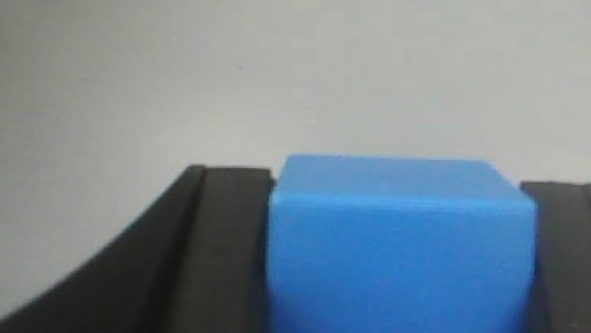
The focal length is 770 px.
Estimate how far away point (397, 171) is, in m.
0.110
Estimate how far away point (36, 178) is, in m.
1.021
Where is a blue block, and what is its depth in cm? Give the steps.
Position in the image: (400, 304)
Edge pixels: (271, 309), (524, 314)
Span in the image = √((524 − 271)² + (314 − 309)²) = 253 px
Real span ≈ 3.1 cm
Distance = focal length × real span / span in the image = 770 × 3.1 / 253 = 9.4 cm
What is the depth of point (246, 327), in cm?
8.3
